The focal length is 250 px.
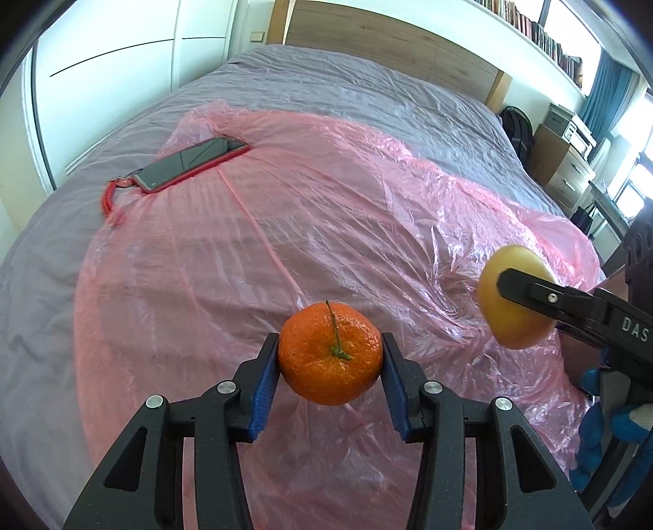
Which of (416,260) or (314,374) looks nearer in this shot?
(314,374)

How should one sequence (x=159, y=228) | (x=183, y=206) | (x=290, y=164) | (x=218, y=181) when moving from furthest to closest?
1. (x=290, y=164)
2. (x=218, y=181)
3. (x=183, y=206)
4. (x=159, y=228)

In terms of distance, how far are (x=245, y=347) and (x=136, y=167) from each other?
0.29 metres

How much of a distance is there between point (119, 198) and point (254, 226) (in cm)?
16.5

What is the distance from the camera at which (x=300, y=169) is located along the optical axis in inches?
9.85

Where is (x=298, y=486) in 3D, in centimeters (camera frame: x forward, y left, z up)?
(9.6, 1.5, -11.1)

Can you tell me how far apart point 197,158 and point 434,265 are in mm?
301

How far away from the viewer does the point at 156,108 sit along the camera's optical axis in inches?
13.91

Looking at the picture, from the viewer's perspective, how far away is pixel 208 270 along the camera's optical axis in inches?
6.26

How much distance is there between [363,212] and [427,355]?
0.443 feet

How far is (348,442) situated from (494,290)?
12.6cm

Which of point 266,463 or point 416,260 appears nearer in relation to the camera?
point 266,463

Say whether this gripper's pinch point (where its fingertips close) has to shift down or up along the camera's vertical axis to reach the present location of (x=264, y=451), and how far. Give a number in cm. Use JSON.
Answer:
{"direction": "down", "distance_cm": 5.9}

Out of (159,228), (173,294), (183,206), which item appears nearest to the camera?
(173,294)

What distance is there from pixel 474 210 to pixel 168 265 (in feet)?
1.17

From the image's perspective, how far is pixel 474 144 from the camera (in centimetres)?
63.8

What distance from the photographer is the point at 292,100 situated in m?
0.45

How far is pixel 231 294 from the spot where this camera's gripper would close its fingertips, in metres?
0.07

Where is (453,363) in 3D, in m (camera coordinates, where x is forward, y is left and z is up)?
(0.157, -0.091, -0.063)

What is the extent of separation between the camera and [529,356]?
0.18 m

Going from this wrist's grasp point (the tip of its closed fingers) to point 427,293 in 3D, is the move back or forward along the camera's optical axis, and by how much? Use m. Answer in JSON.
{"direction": "forward", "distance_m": 0.059}

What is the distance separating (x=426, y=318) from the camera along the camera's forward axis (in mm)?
175

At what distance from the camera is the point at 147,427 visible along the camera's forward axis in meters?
0.05

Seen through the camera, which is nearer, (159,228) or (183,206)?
(159,228)

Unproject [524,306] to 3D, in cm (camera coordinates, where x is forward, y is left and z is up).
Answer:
(11.3, -11.5, -1.9)

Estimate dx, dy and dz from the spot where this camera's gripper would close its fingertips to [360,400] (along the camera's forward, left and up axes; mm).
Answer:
(8, -20, -42)

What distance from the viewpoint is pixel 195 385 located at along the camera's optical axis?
0.385 ft
